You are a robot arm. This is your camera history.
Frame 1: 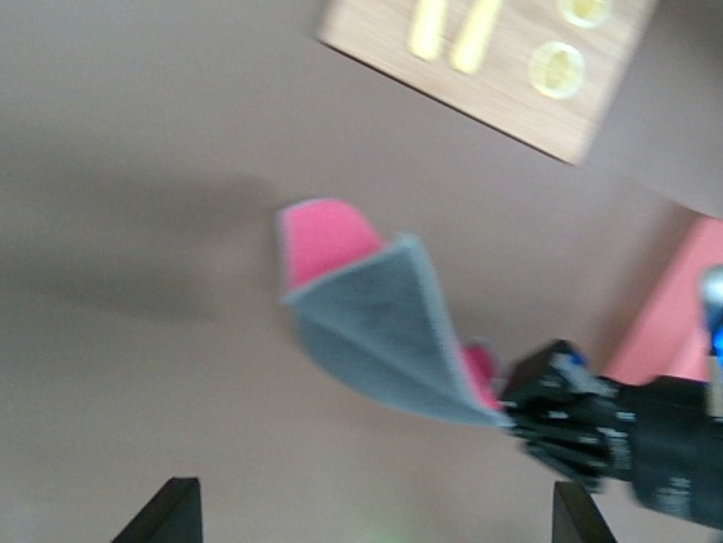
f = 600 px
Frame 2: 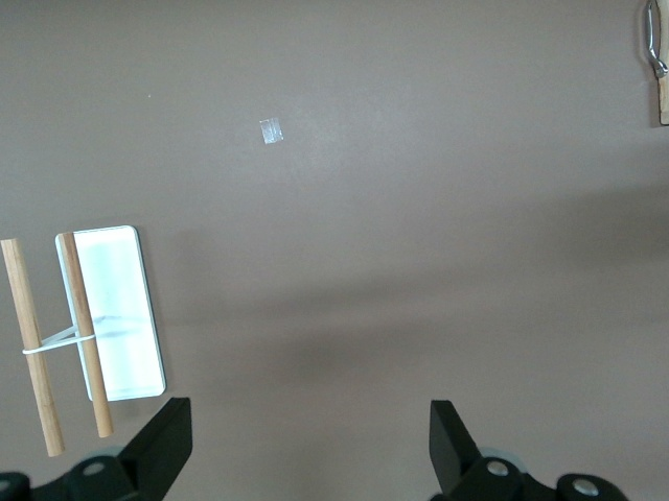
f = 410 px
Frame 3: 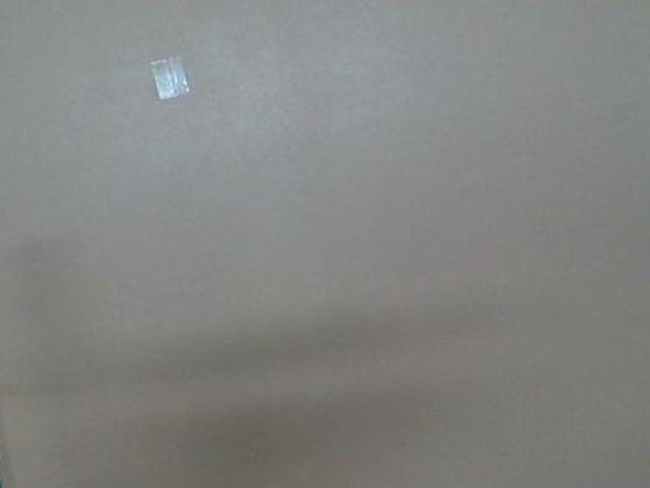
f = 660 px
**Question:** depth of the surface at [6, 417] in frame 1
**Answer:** Maybe 59.1 cm.

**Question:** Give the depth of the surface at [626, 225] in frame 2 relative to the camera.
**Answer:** About 54.7 cm from the camera.

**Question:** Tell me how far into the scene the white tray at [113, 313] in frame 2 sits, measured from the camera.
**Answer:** Approximately 54.9 cm.

